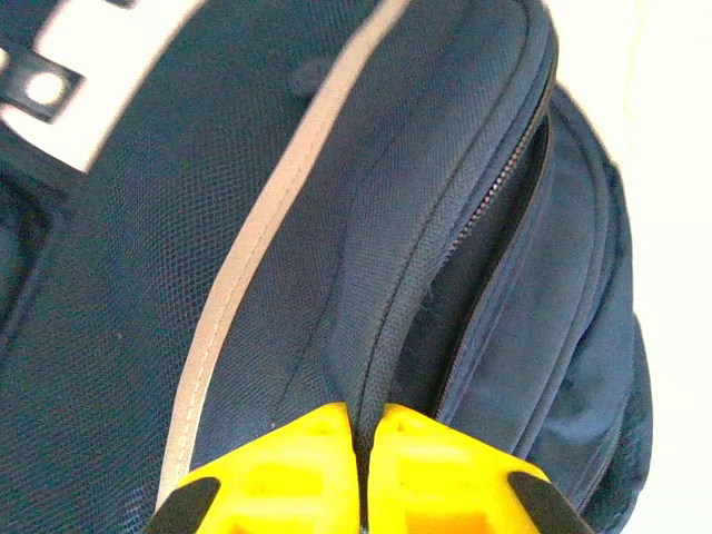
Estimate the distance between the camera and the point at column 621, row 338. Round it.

19 cm

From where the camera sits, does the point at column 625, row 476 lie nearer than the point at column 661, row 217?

Yep

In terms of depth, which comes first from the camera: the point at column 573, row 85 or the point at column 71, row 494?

The point at column 71, row 494

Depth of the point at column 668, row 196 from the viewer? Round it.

27 cm

